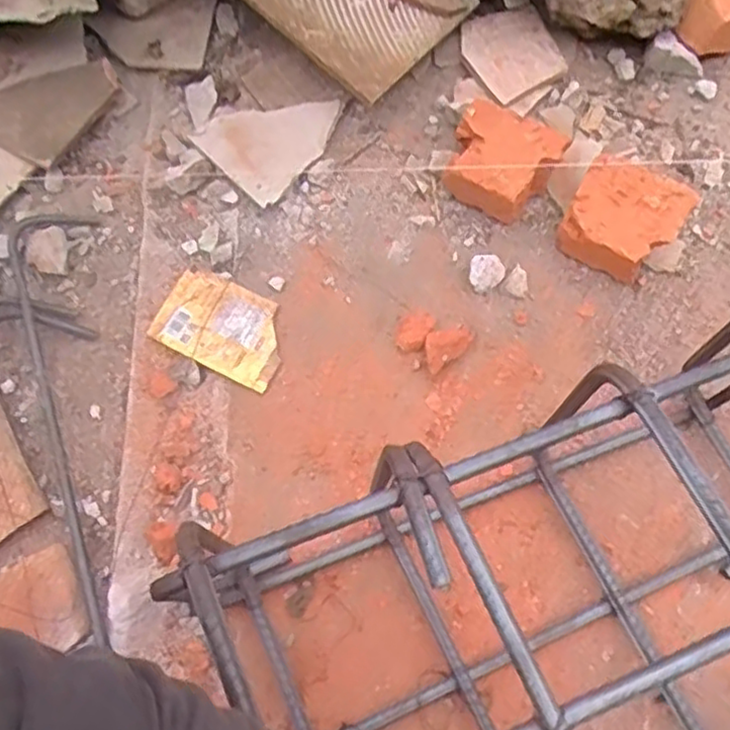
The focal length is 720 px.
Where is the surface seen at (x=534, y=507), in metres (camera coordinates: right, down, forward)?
(0.127, 0.106, 0.541)

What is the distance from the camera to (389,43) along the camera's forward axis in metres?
0.600

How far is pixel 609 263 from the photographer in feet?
1.874

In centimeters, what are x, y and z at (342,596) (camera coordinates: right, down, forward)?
(-1.6, 16.4, 51.5)

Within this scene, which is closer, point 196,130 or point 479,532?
point 479,532

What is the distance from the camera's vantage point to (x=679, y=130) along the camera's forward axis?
2.111ft

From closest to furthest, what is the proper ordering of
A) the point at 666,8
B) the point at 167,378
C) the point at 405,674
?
the point at 405,674 < the point at 167,378 < the point at 666,8

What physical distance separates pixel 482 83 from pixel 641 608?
1.466ft

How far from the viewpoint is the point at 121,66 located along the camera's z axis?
66.1 cm

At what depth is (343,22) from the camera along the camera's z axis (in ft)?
1.967

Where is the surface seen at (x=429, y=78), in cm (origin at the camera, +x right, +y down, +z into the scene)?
(5.8, -26.0, 65.7)

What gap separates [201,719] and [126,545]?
0.302 metres

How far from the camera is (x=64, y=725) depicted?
0.669 ft

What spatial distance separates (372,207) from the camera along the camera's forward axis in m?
0.615

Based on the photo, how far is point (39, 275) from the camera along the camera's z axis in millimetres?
580

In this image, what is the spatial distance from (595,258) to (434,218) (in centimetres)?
13.5

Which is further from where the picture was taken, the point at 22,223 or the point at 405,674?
the point at 22,223

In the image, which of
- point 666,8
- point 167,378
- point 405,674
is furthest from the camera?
point 666,8

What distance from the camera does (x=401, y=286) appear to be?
593mm

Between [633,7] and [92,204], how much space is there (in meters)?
0.480

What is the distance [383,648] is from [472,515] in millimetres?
114

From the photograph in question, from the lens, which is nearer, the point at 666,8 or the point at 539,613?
the point at 539,613

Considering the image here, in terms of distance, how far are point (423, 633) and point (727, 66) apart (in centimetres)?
56.9
